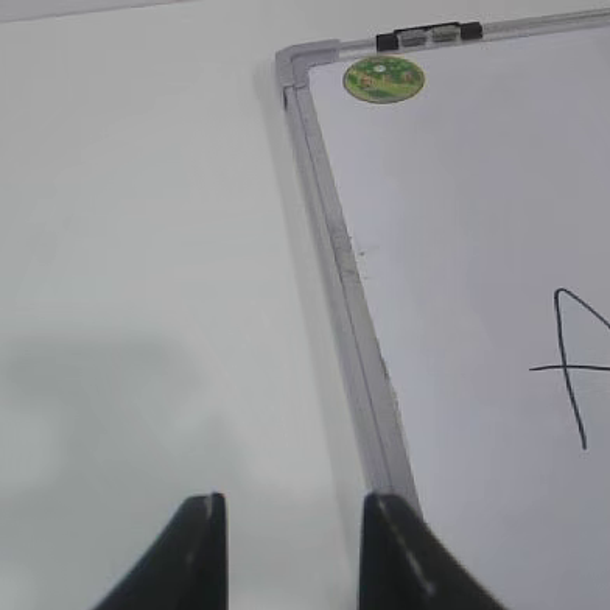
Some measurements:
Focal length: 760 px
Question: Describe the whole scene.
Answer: A framed whiteboard takes up the right side of the view, resting on a plain whitish surface that fills the left. Black strokes resembling part of a letter A are at the right edge, and a green oval sticker and a small black and grey fitting are near the top. Two dark gripper fingers reach in from the bottom.

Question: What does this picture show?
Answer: It shows part of a whiteboard with a grey frame lying on a pale surface, with dark lines drawn on it and an oval green sticker near its corner.

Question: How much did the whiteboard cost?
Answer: I can't tell its price from the photo.

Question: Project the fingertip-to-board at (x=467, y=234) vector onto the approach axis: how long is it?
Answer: Something like 29 cm.

